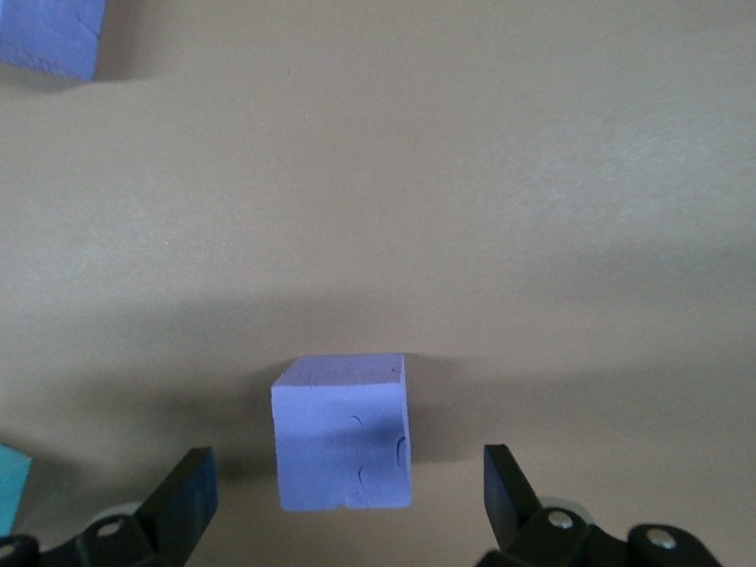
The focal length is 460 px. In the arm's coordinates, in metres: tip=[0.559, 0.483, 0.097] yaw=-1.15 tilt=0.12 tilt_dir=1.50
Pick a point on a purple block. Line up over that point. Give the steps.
Purple block: at (339, 406)
Going straight down, the gripper lands at: (364, 416)
Gap right in the image ~ -0.011 m
Gap up in the image ~ 0.004 m
Image right, in the arm's axes = (cos(yaw), sin(yaw)) = (cos(-1.15), sin(-1.15)) = (0.408, -0.913)
Image up, in the arm's axes = (-sin(yaw), cos(yaw)) = (0.913, 0.408)
Move = gap right * image right + gap up * image up = -0.011 * (0.408, -0.913) + 0.004 * (0.913, 0.408) = (-0.001, 0.012) m
New position = tip + move = (0.559, 0.483) + (-0.001, 0.012) = (0.558, 0.495) m
Length of the move = sqrt((-0.001)**2 + 0.012**2) = 0.012 m
Already lined up (within 0.02 m)? 0.012 < 0.02, so yes
